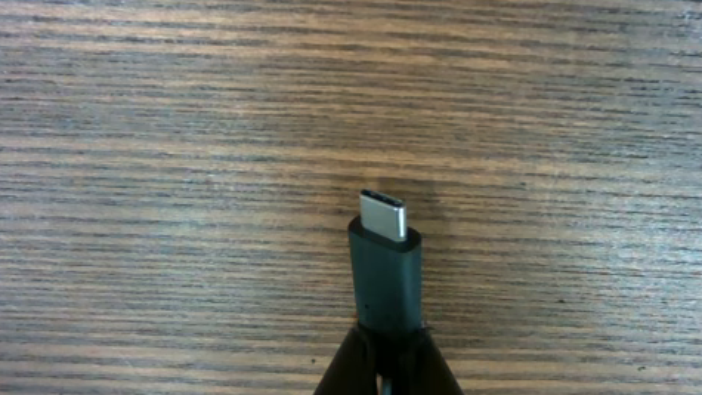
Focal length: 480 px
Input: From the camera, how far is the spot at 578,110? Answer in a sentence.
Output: From the lens, the spot at 578,110 is about 0.071 m away.
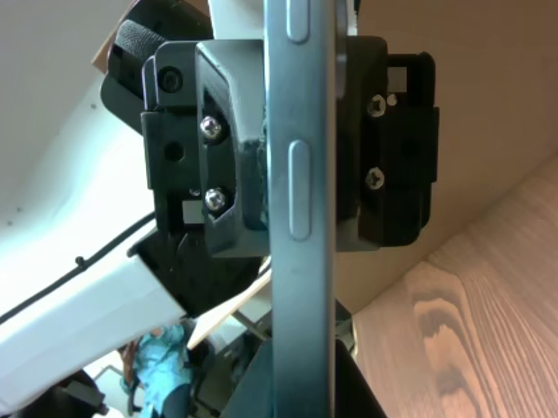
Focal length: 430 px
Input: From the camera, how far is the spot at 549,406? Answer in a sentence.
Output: From the lens, the spot at 549,406 is about 0.429 m away.
